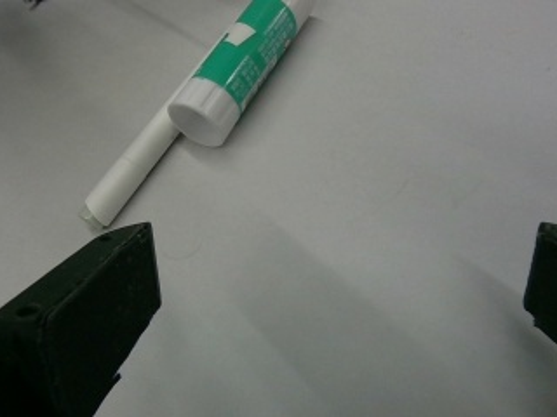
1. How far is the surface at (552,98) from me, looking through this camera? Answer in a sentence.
The surface at (552,98) sits 5.4 inches from the camera.
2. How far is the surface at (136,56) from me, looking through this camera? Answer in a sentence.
The surface at (136,56) sits 8.6 inches from the camera.
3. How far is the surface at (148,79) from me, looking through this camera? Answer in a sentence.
The surface at (148,79) sits 8.0 inches from the camera.
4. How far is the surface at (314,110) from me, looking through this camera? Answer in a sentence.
The surface at (314,110) sits 6.4 inches from the camera.
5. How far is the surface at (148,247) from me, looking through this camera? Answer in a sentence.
The surface at (148,247) sits 3.4 inches from the camera.
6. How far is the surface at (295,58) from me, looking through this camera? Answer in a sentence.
The surface at (295,58) sits 7.3 inches from the camera.
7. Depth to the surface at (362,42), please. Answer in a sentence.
From where the picture was taken, the surface at (362,42) is about 7.0 inches away.
